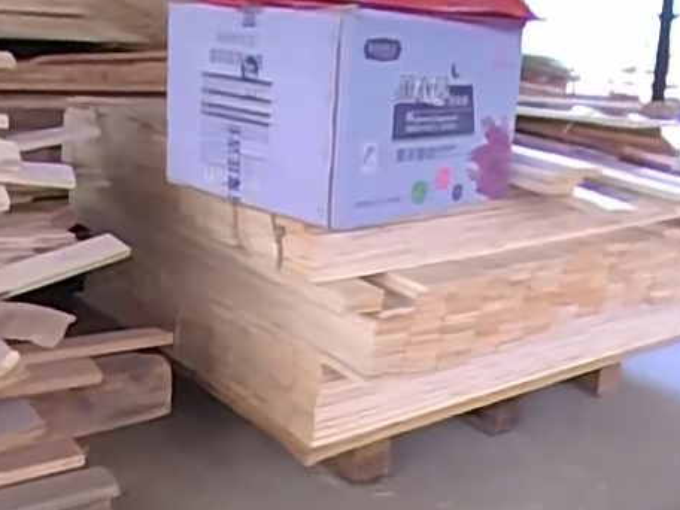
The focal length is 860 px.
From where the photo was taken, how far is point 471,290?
1405 mm

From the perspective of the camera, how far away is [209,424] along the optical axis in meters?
1.697

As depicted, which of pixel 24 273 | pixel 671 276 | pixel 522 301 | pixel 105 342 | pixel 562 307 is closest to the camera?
pixel 24 273

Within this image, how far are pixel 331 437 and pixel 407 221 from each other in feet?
1.309

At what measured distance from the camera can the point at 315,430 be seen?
1.433 m

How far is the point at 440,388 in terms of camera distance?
5.237 ft

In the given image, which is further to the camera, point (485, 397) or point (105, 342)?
point (485, 397)

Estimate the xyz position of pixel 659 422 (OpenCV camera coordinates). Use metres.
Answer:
(0.705, 0.369, 1.904)

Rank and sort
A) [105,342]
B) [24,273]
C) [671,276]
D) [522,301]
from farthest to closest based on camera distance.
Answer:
[671,276] → [522,301] → [105,342] → [24,273]

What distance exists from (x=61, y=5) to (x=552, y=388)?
1.813 m

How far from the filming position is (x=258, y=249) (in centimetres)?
135.5

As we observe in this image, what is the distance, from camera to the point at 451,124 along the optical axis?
4.455 ft

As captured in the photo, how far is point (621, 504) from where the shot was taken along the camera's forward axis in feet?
5.508

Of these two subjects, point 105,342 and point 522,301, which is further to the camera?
point 522,301

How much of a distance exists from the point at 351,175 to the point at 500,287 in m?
0.418

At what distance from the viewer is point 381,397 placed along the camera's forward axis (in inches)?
59.23

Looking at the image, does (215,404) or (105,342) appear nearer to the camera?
(105,342)

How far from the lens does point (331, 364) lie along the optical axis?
1.397 metres

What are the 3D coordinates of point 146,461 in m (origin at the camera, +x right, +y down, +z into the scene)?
(-0.352, 0.376, 1.583)

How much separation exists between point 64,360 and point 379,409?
1.767 feet

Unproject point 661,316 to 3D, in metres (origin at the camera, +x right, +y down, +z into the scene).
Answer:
(0.771, 0.148, 2.069)

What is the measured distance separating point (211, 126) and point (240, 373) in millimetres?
525

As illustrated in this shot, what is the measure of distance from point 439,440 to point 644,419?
0.523 meters
